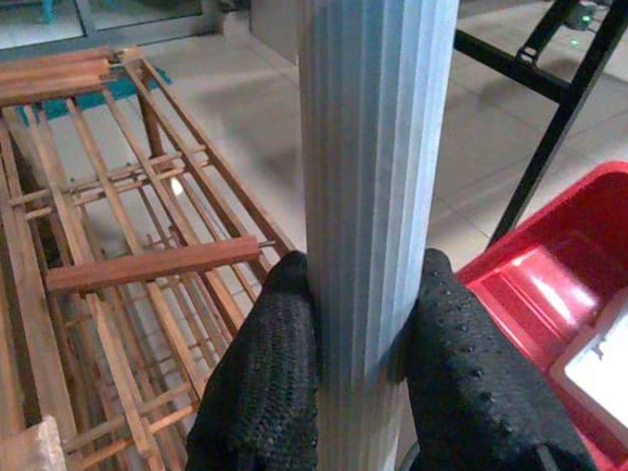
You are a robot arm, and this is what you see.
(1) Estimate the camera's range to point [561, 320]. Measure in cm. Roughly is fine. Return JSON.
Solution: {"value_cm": 53}
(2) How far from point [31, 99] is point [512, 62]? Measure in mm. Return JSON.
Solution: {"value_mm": 698}
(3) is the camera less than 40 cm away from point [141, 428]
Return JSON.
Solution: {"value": true}
